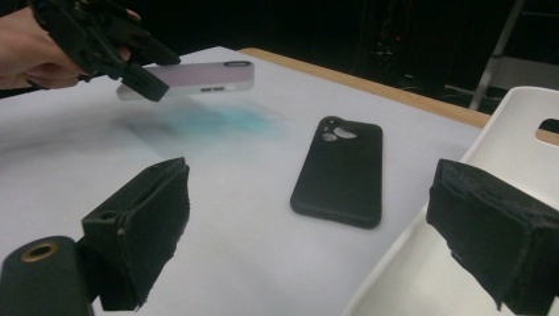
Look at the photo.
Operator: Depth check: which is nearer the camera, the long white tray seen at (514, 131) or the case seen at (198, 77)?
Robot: the long white tray
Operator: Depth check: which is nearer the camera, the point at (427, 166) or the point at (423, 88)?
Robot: the point at (427, 166)
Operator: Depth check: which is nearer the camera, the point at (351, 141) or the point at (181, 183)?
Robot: the point at (181, 183)
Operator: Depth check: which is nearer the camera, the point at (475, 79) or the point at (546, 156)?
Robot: the point at (546, 156)
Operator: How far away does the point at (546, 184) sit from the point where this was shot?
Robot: about 249 millimetres
